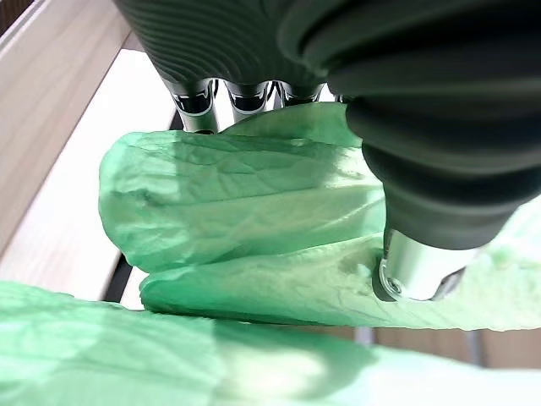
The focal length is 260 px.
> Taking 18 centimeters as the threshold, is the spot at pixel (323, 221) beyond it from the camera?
No
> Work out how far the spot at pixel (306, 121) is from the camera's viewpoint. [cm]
It's roughly 11.7 centimeters from the lens.
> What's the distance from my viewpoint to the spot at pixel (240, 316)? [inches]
The camera is 4.2 inches from the spot at pixel (240, 316).
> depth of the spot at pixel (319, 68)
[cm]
I'd estimate 6.2 centimeters.
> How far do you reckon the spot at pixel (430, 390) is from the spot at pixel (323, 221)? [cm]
About 7.9 centimeters, straight-line.
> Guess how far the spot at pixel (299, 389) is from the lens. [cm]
Roughly 8.6 centimeters.
